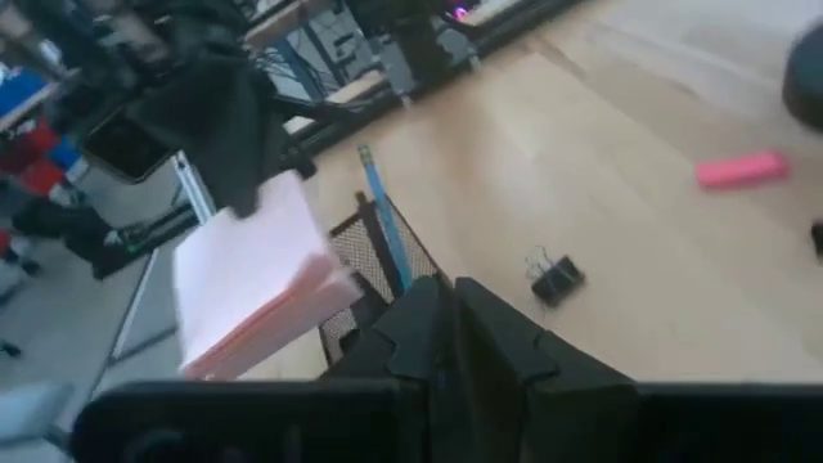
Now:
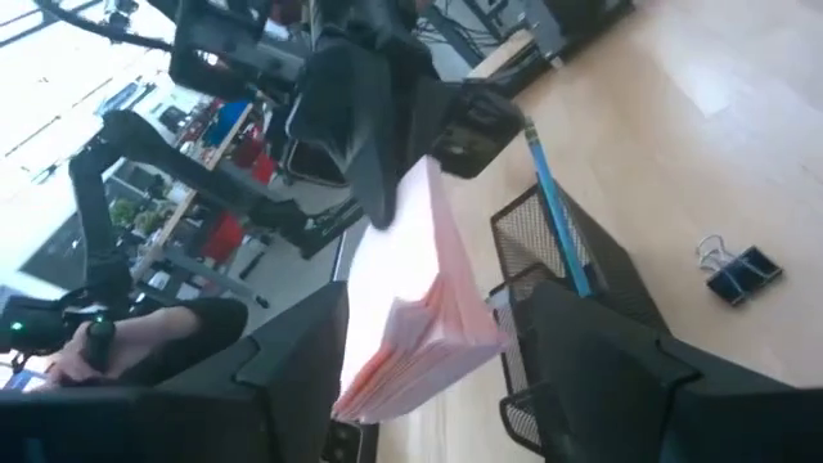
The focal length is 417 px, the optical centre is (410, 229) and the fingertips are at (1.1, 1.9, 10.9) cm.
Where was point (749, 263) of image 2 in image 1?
[562, 269]
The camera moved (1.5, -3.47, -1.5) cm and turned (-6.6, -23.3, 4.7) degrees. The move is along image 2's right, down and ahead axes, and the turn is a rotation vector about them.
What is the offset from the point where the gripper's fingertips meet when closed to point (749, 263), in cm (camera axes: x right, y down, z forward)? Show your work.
Same point in image 1: (562, 269)
Lens distortion: small
Corrected for the turn = (562, 269) rotated by (6.6, 23.3, -4.7) degrees = (804, 200)
Disparity in y = 200 - 263 = -63 px
Pixels from centre = 200 - 229 = -29 px
Depth = (focal length × move down - pixels from centre × move ahead) / disparity = (417 × (-3.47) - (-29) × (-1.5)) / (-63) = (-1446.99 - 43.5) / (-63) = -1490.49 / (-63) = 23.7 cm
Right of the camera ≈ 19.5 cm
Down from the camera ≈ 1.9 cm
Offset = (right, down, depth) - fingertips = (19.5, 1.9, 23.7) - (1.1, 1.9, 10.9) = (18.4, 0.0, 12.8) cm
Is that point where the fingertips would close? no
